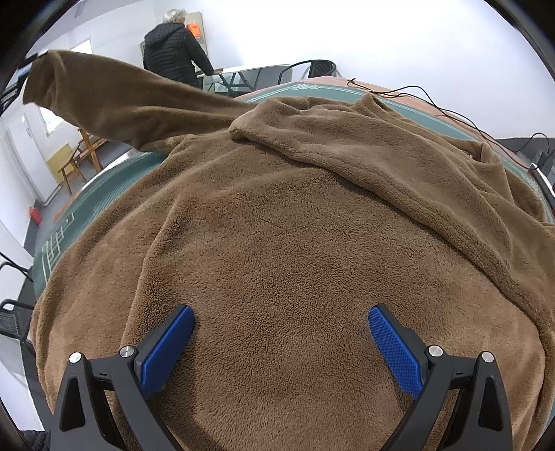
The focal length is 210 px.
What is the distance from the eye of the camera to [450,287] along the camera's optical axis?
102 mm

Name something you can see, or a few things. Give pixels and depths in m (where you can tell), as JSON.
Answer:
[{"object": "brown fleece garment", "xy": [295, 222], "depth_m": 0.141}, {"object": "black cable", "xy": [436, 105]}, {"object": "dark jacket", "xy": [177, 52]}, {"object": "green-topped table", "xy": [104, 187], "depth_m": 0.218}]

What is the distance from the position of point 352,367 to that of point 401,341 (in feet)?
0.099

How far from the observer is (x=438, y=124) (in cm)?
32.0

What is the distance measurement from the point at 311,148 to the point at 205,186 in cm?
9.5

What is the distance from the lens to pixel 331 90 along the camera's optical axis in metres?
0.431

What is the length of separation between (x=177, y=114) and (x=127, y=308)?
0.834 feet

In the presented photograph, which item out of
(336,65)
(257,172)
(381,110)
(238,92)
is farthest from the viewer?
(238,92)

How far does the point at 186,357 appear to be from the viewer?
9.1 centimetres

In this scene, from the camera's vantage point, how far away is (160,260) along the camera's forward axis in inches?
4.78

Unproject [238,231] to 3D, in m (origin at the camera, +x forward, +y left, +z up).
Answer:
(0.139, 0.029, 0.007)

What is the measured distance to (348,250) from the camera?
0.127 metres

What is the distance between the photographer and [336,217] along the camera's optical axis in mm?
142

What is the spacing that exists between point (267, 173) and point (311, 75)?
219.2 cm

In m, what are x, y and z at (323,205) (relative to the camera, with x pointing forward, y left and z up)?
(0.150, -0.030, 0.026)

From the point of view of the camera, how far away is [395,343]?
0.241ft

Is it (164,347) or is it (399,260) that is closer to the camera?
(164,347)

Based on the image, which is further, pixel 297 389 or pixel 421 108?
pixel 421 108
